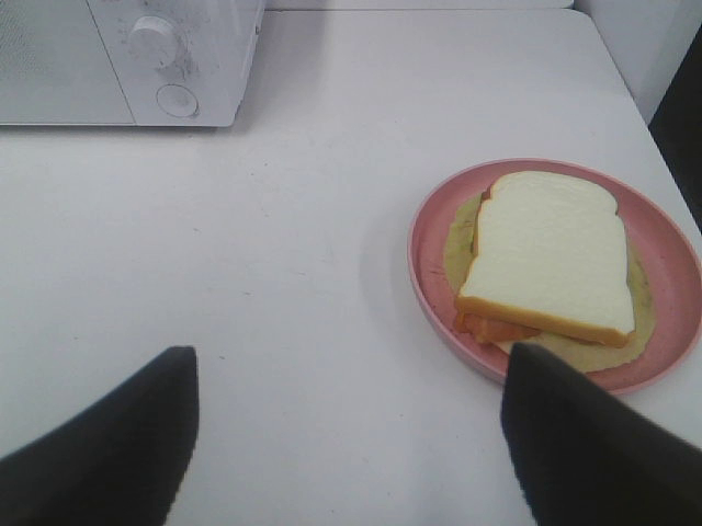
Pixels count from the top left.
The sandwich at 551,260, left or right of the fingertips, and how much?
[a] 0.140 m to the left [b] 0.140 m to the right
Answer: b
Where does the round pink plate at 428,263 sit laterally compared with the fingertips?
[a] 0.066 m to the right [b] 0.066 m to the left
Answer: a
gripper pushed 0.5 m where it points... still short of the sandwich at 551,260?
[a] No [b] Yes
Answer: a
